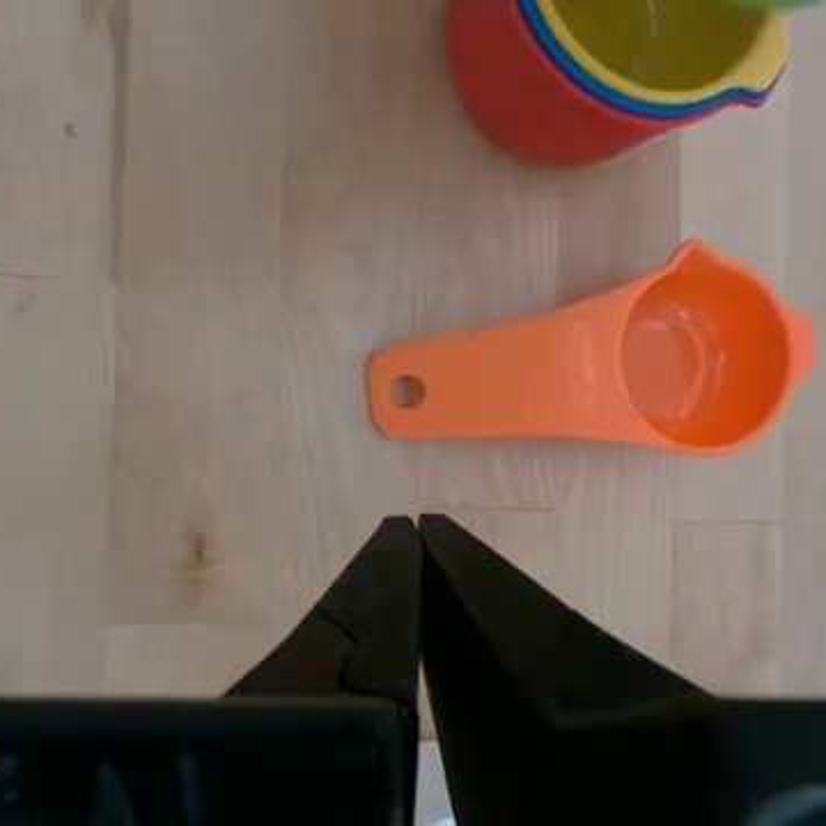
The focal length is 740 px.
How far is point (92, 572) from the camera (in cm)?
20.9
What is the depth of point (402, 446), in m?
0.231
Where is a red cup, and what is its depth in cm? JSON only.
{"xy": [531, 111], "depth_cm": 20.2}
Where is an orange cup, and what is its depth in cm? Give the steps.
Location: (664, 365)
Edges: (436, 335), (816, 353)
Size in the image = sqrt((816 - 436)^2 + (353 - 335)^2) = 380 px
True size ≈ 11.9 cm
Distance = focal length * true size / size in the image = 740 * 11.9 / 380 = 23.2 cm
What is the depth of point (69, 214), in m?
0.209
